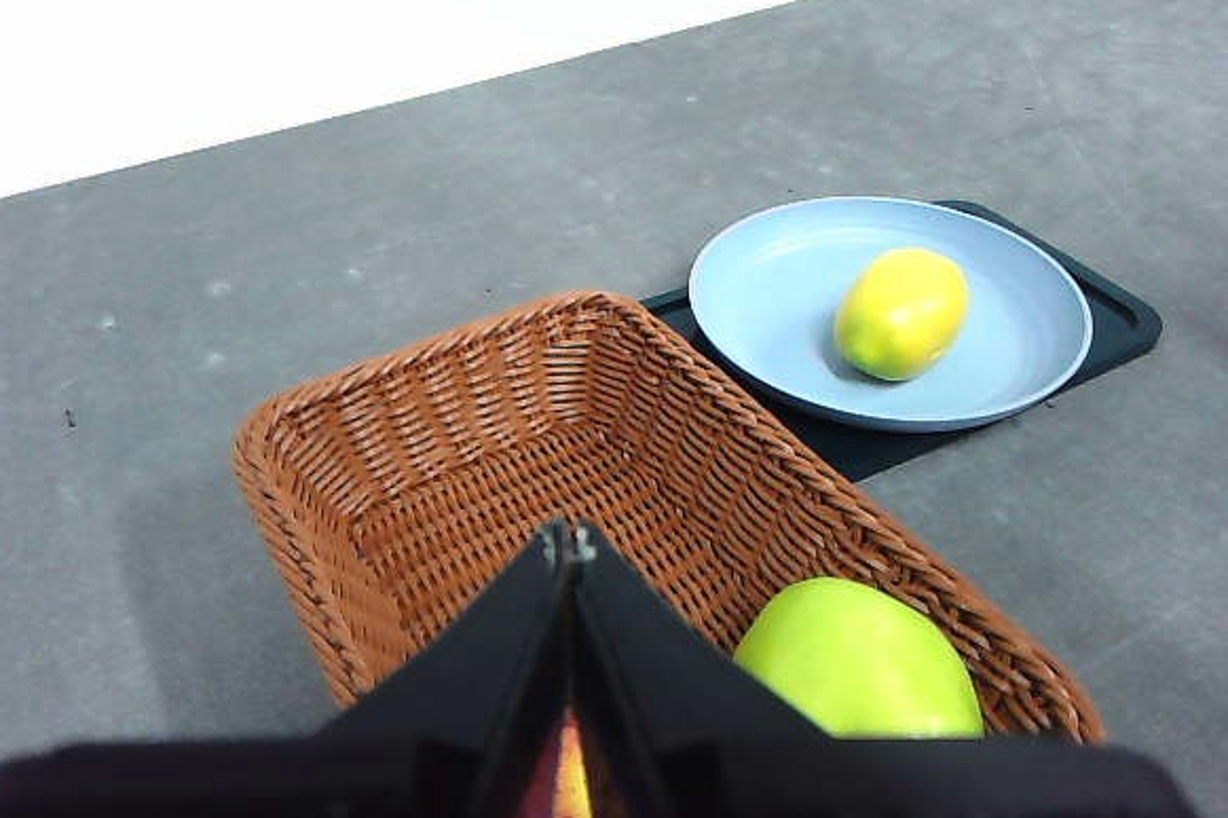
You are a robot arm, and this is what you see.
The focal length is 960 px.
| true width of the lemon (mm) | 54 |
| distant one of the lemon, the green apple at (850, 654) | lemon |
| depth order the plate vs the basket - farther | plate |
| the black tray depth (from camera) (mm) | 517 |
